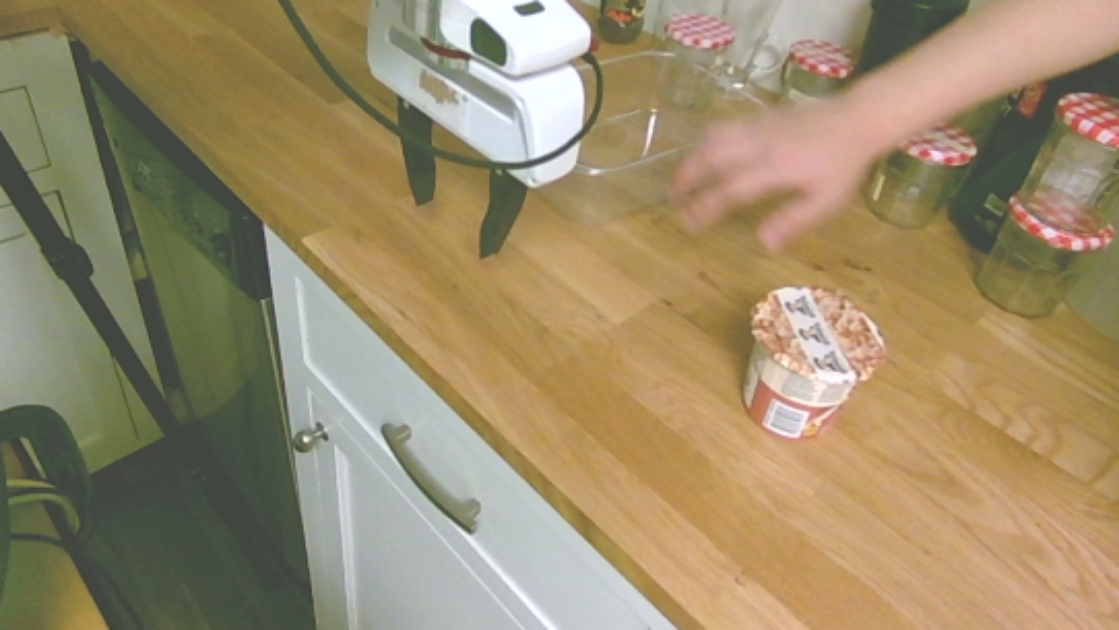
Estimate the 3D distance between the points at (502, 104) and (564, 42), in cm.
6.0
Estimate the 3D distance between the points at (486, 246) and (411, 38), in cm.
16.1
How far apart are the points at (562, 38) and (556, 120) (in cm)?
5.1
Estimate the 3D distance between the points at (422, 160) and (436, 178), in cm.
2.7
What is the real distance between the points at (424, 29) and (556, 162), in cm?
11.9
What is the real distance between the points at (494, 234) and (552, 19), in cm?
17.1
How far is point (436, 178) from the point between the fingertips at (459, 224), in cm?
4.5
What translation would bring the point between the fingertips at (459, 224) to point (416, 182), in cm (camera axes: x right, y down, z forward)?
-3.5, -3.3, 0.4
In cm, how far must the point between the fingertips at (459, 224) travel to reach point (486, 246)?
4.9
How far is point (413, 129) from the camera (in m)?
0.628
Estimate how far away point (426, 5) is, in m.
0.505
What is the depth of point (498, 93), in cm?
52.7
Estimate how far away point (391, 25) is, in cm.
59.2
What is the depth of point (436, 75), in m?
0.567
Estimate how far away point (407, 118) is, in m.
0.629
